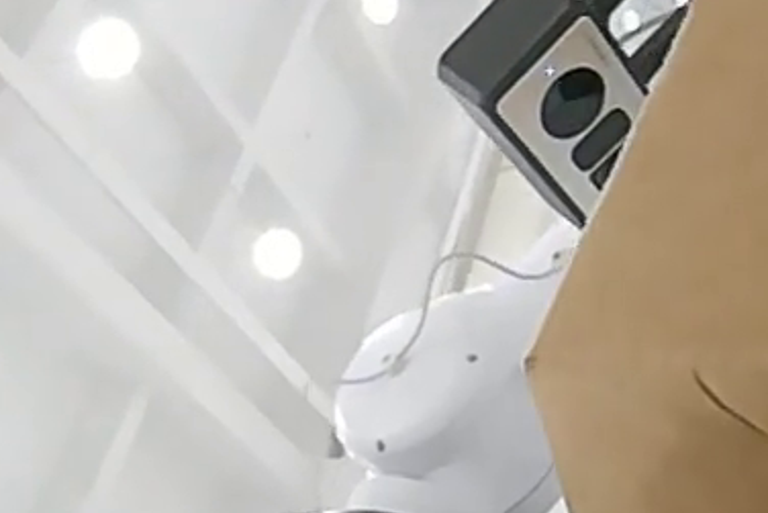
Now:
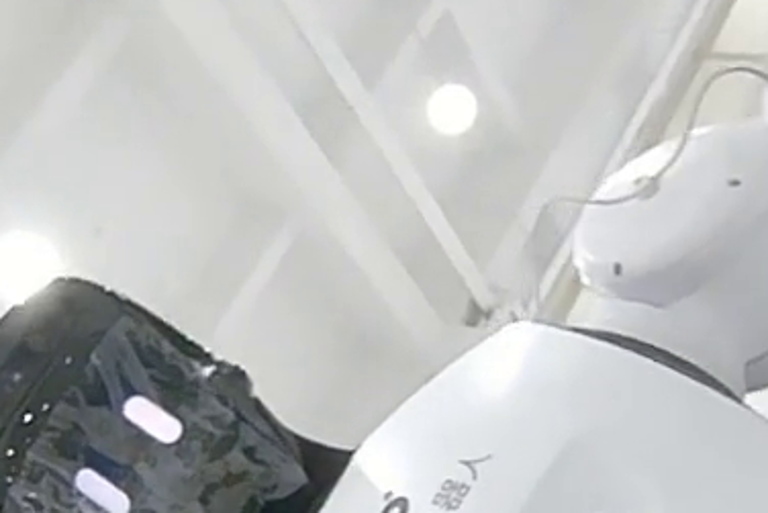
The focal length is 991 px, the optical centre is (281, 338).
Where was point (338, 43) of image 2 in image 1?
[160, 212]
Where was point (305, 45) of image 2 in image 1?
[128, 219]
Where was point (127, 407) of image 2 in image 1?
out of view
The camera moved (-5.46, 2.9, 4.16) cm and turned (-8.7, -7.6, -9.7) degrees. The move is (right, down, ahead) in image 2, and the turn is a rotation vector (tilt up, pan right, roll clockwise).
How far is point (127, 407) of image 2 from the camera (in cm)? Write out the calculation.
Same point in image 1: out of view, so can't triangulate
Depth ≈ 54.7 cm
